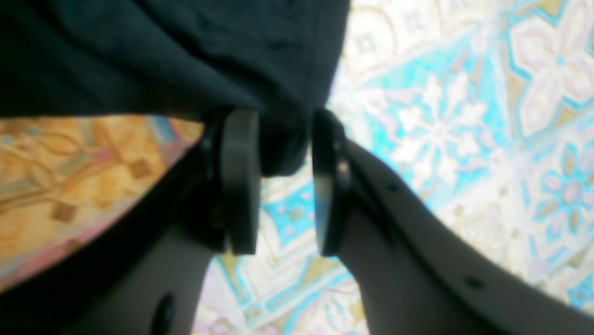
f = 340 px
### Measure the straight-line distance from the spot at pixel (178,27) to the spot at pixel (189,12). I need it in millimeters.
Looks like 7mm.

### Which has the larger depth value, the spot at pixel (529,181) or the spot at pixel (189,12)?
That's the spot at pixel (529,181).

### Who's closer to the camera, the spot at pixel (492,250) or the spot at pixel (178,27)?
That would be the spot at pixel (178,27).

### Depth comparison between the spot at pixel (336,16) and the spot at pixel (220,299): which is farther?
That's the spot at pixel (220,299).

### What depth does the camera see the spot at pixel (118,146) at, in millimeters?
Depth: 132mm.

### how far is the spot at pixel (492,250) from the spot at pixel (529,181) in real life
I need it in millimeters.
roughly 48mm

